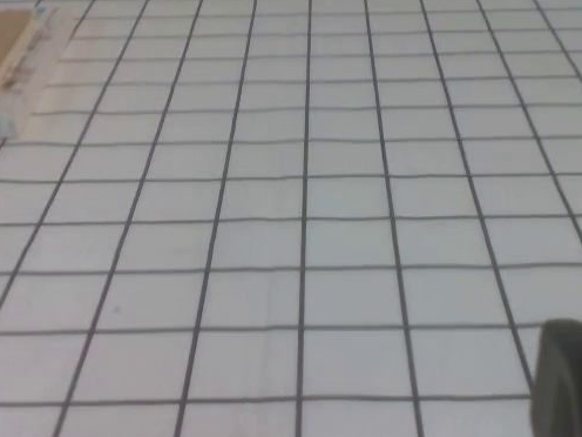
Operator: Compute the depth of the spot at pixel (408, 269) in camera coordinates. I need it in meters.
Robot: Around 0.349 m.
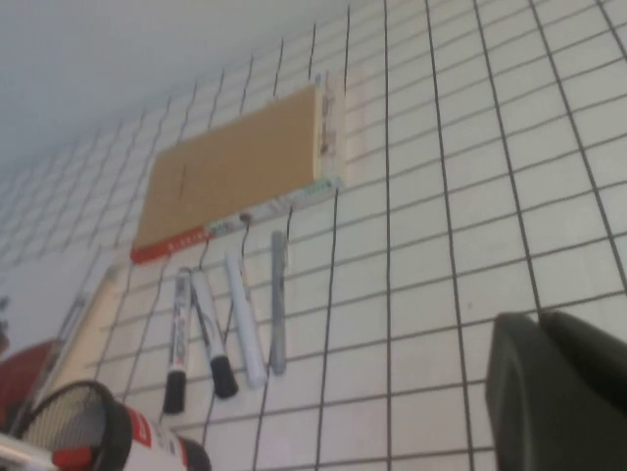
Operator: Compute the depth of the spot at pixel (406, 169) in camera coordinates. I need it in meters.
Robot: Around 0.490 m.
